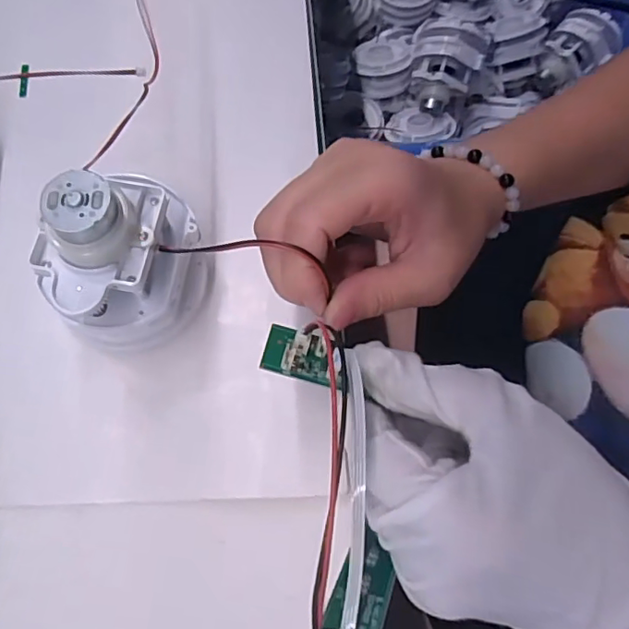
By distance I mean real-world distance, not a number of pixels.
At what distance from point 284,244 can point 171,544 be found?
0.134 meters

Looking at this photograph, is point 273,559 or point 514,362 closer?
point 273,559

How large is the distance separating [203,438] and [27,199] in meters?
0.151

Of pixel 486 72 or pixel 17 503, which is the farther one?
pixel 486 72

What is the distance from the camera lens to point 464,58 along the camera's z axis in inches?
21.77

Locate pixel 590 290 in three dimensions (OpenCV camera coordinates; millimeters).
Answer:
(170, -17, 367)

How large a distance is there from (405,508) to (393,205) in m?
0.098

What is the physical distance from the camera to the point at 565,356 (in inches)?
14.28

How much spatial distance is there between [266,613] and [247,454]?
6.1cm

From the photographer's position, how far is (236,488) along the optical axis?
226mm

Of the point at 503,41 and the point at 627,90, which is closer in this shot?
the point at 627,90

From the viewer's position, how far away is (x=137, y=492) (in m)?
0.226

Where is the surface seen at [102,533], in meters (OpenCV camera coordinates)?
(-0.089, 0.090, 0.223)

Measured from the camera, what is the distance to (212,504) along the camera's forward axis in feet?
0.742

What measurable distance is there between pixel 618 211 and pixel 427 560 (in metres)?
0.255

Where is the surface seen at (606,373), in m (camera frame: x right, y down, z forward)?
(0.170, 0.033, 0.352)

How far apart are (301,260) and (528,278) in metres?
0.259

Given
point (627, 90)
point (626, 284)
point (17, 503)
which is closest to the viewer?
point (17, 503)

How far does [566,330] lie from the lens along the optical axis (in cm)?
36.6

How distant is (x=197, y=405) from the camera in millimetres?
238

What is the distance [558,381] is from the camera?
36.2 cm

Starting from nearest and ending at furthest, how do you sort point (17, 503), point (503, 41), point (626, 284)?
1. point (17, 503)
2. point (626, 284)
3. point (503, 41)

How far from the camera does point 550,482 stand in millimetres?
178
